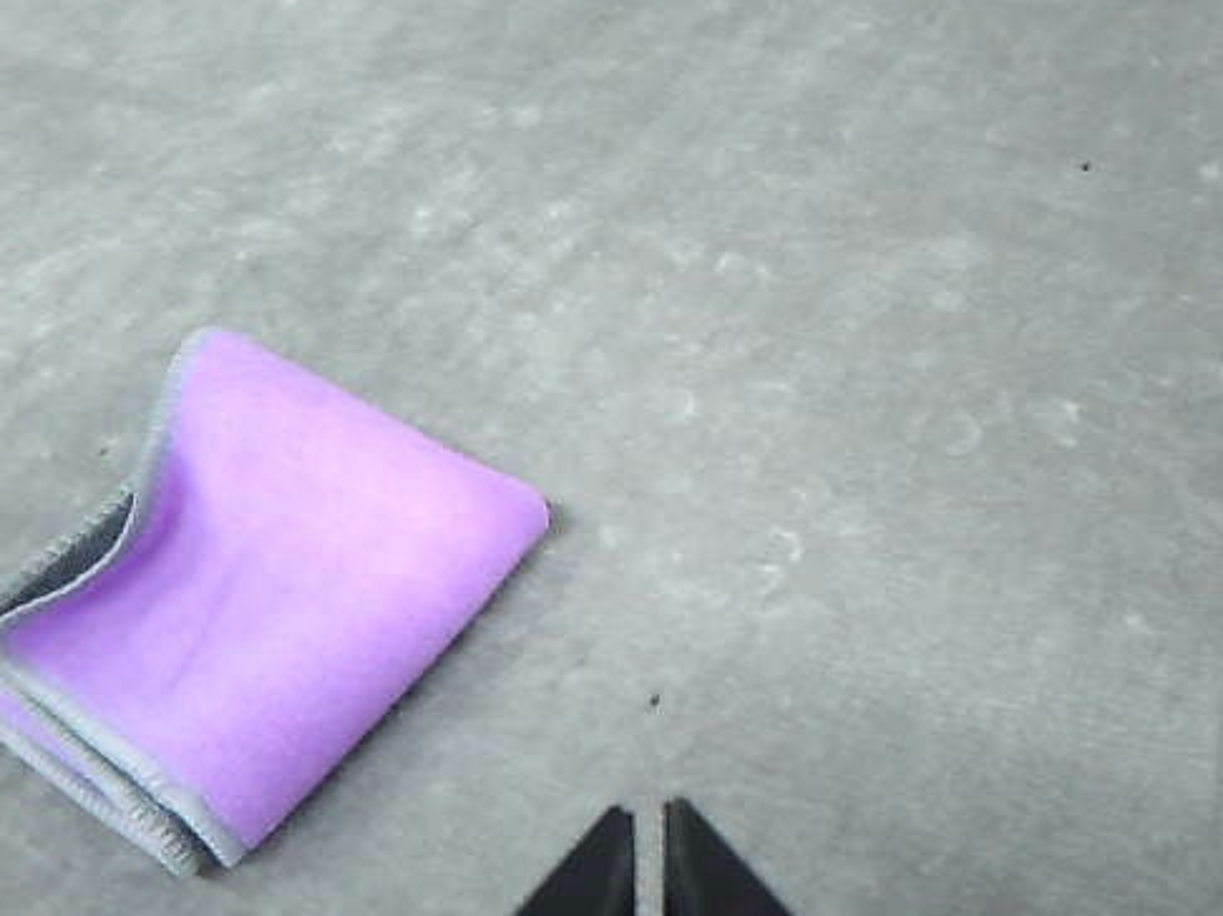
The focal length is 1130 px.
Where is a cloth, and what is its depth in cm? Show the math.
Pixel: (212, 637)
Endpoints: (55, 781), (385, 418)
Apparent size = √((385 − 55)² + (781 − 418)²) = 491 px
Actual size ≈ 13.0 cm
Distance = focal length × actual size / apparent size = 1130 × 13.0 / 491 = 29.9 cm
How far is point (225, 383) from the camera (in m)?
0.336
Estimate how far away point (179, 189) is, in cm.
46.8
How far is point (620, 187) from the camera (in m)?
0.422
